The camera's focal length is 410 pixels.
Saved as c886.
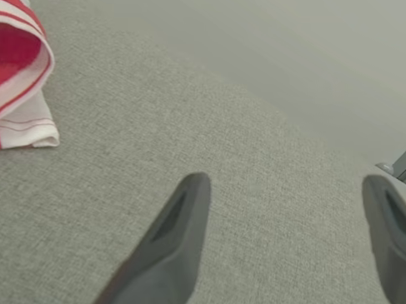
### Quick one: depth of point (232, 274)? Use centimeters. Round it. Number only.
23

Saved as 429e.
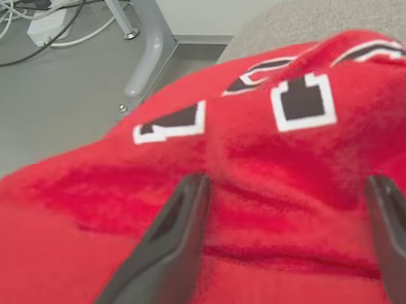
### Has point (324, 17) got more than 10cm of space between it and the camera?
Yes

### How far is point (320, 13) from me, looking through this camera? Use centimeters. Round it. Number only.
30

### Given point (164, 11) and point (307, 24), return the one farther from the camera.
point (164, 11)

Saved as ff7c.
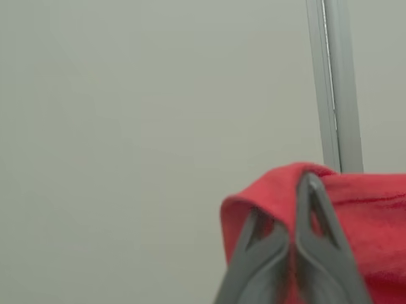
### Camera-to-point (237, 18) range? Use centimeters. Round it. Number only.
64

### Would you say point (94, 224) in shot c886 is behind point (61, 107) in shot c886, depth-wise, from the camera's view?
No

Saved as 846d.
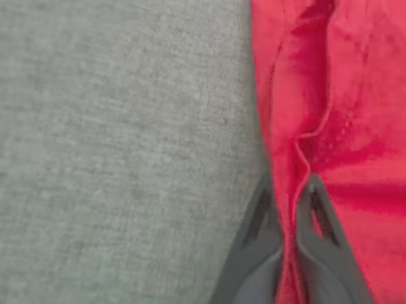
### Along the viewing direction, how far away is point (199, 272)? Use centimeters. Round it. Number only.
10

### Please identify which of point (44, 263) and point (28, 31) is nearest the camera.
point (44, 263)

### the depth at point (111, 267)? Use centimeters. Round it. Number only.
10

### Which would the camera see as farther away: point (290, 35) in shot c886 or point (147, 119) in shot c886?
point (290, 35) in shot c886

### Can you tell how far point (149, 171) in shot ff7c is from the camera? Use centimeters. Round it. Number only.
63

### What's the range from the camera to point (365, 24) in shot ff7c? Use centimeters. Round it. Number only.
66

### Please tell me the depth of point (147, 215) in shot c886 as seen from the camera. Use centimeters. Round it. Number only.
24

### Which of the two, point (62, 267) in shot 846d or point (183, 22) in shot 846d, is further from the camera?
point (183, 22) in shot 846d

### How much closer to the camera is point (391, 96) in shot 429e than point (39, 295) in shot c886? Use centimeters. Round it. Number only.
8

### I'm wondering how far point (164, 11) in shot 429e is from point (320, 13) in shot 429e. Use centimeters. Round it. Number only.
61

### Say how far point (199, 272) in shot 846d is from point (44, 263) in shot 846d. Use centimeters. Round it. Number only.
3

